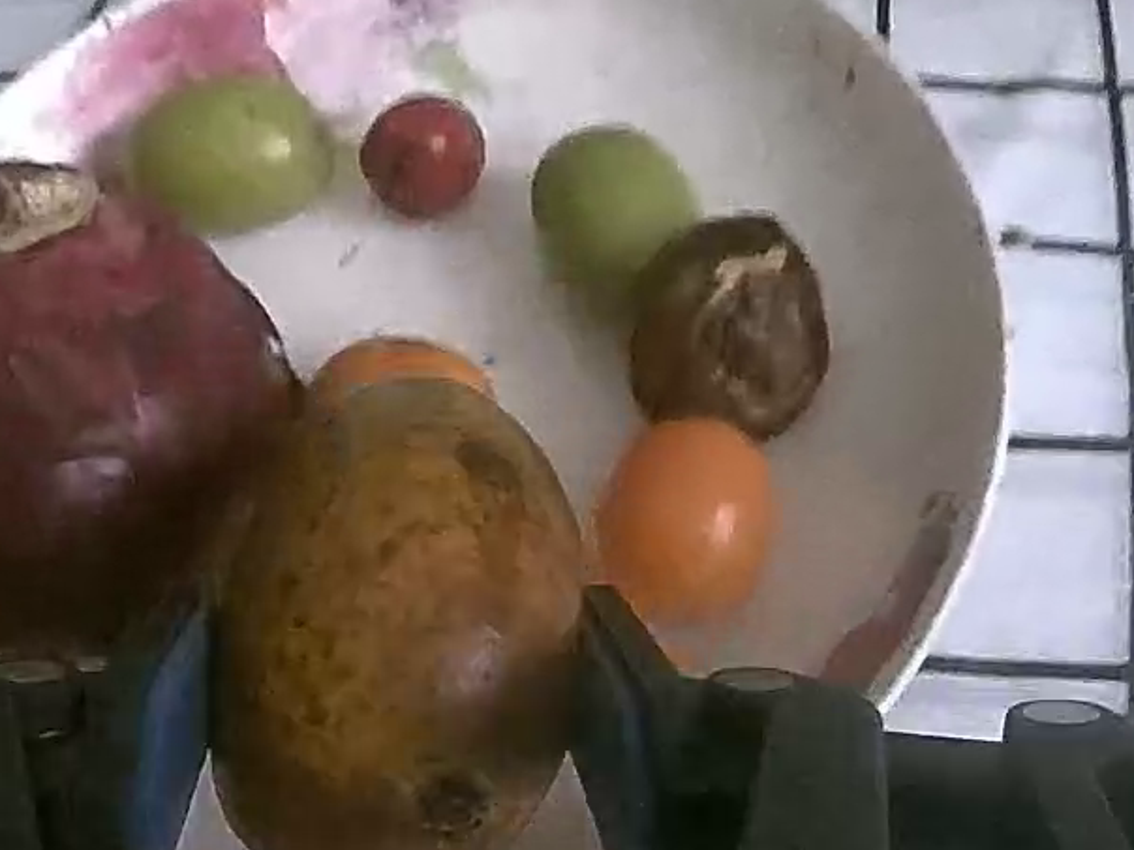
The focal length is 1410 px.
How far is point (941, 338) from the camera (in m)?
0.197
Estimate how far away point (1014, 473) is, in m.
0.206
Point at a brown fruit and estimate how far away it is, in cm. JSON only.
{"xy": [729, 325], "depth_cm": 20.1}
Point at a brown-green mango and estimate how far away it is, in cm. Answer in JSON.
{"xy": [400, 635], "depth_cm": 12.3}
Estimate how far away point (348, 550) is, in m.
0.129
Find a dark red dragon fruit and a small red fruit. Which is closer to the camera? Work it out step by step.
Dark red dragon fruit: at (34, 400), depth ≈ 17.8 cm
Small red fruit: at (423, 156), depth ≈ 25.2 cm
Depths: 17.8 < 25.2
Closer to the camera: dark red dragon fruit
